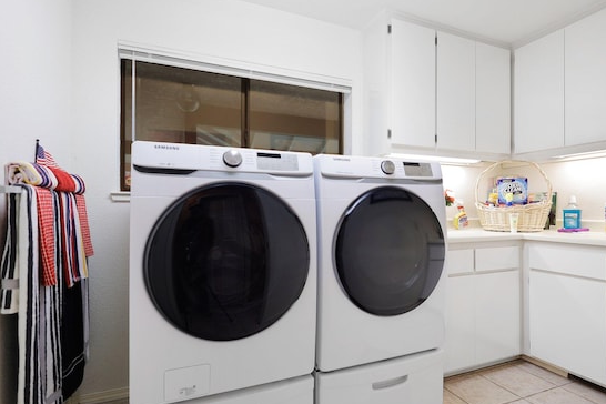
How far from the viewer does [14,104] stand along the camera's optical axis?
3.90ft

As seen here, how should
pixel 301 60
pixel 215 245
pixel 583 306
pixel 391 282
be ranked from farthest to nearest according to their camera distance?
1. pixel 301 60
2. pixel 583 306
3. pixel 391 282
4. pixel 215 245

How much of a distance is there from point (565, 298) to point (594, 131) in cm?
110

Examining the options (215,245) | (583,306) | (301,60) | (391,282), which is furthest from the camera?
(301,60)

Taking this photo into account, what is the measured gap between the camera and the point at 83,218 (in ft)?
4.99

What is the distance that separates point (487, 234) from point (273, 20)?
200 centimetres

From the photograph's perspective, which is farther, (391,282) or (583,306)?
(583,306)

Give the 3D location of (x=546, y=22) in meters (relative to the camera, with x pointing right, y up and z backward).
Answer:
(1.74, 1.27, -2.26)

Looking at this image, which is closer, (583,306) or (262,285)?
(262,285)

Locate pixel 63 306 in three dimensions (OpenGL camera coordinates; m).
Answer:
(-0.94, -0.42, -1.30)

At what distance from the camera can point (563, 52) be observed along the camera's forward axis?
2213mm

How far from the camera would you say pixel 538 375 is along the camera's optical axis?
192 cm

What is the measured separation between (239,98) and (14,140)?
4.16ft

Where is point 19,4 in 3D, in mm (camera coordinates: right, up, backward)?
(-1020, 709, -1233)

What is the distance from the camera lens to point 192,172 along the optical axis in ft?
3.85

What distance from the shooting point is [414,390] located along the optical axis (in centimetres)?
146

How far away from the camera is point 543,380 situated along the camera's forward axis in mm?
1866

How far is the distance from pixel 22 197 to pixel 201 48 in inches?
54.2

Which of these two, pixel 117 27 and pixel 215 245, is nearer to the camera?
pixel 215 245

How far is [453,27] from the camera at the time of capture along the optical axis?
2.35 m

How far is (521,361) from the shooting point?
6.93 ft

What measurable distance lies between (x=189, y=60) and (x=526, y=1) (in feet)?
7.07

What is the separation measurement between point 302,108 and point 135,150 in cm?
148
